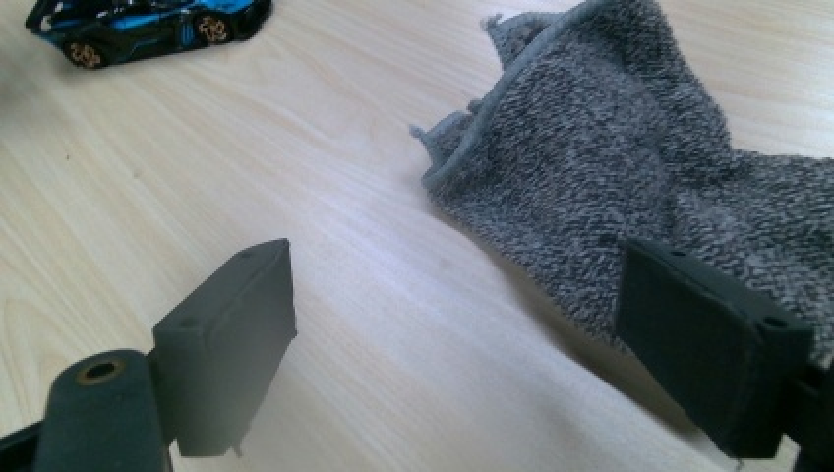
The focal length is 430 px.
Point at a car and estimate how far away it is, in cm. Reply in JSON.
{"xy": [105, 32], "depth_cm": 27.0}
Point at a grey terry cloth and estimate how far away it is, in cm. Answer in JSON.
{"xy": [587, 160], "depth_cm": 14.2}
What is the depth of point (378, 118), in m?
0.23
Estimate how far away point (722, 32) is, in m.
0.22
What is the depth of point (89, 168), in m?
0.24
